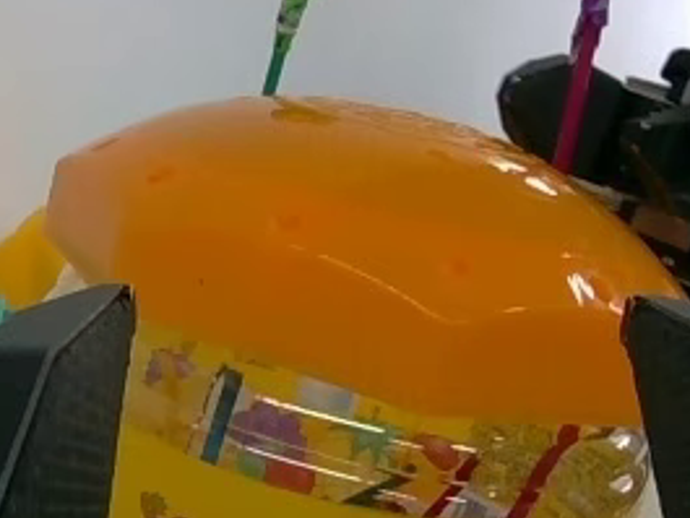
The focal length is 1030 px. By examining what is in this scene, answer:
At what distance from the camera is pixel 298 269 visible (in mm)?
163

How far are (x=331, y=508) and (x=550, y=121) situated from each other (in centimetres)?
13.1

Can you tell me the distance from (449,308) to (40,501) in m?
0.100

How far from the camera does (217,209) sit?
0.170 metres

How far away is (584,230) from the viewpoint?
0.600 ft

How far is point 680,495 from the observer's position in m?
0.093

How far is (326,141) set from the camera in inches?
7.29

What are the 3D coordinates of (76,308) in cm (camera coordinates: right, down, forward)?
(-2.4, 0.4, 9.2)

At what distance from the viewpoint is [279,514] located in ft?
0.517

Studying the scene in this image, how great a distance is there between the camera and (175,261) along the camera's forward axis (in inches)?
6.64

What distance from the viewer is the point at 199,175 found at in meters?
0.177

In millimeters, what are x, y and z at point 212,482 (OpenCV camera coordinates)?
(-21, 35, 159)

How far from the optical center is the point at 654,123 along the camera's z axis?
0.777 feet

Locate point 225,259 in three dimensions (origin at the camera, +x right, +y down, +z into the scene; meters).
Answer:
(-0.020, 0.000, 0.166)
